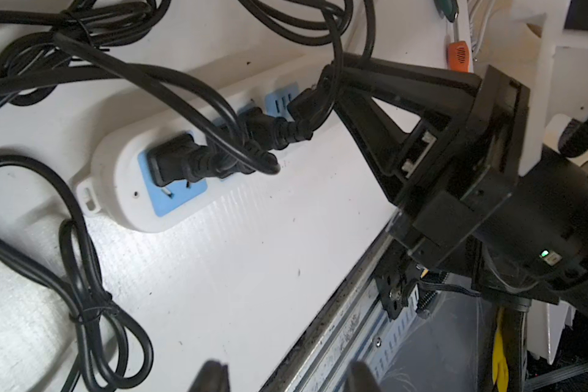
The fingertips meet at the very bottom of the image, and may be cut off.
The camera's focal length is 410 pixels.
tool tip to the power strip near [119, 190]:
12.8 centimetres
